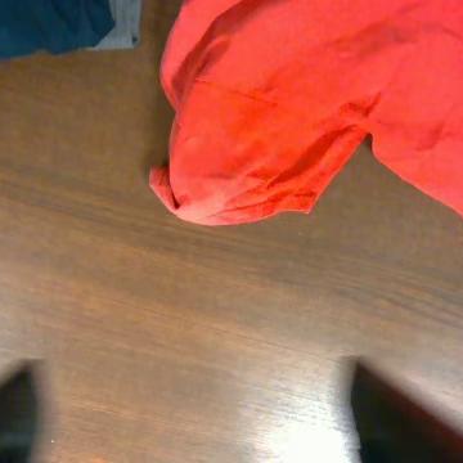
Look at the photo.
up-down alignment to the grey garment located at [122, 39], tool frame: Up 0.06 meters.
